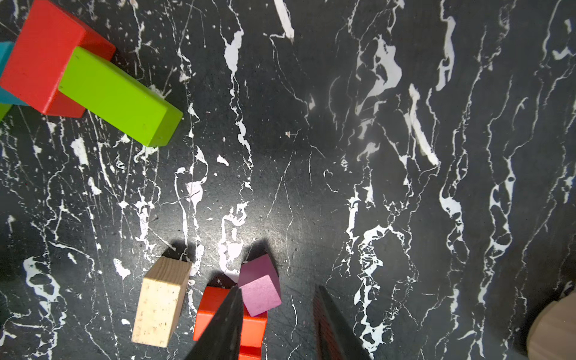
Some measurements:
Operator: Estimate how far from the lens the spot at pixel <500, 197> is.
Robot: 0.204 m
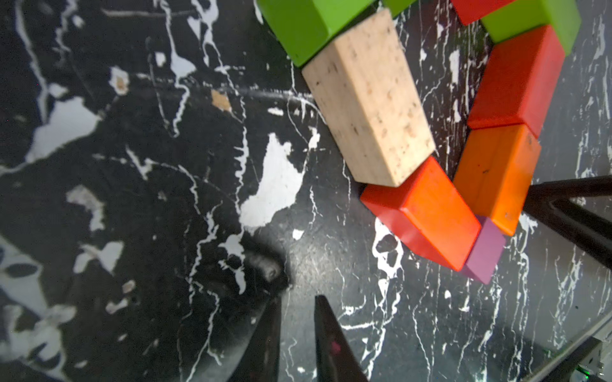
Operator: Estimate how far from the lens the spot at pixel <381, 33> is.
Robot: 0.080 m
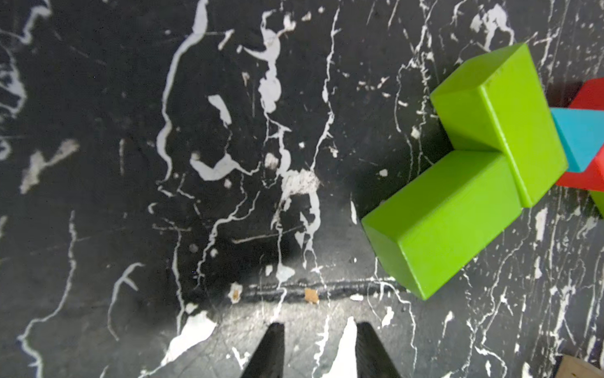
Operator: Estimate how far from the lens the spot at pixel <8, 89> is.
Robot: 0.087 m
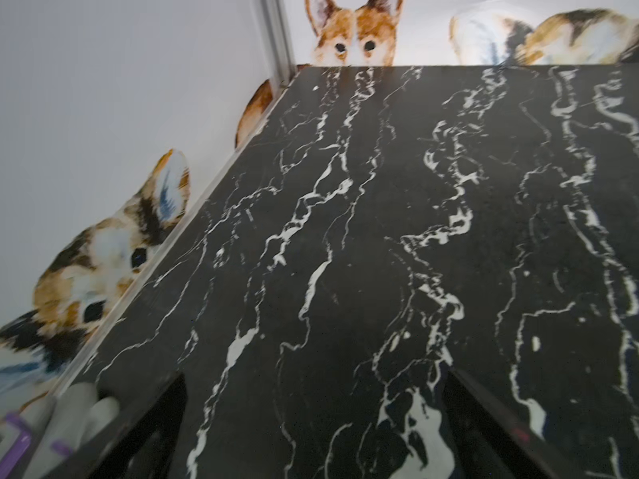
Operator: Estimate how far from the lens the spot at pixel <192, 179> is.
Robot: 0.342 m
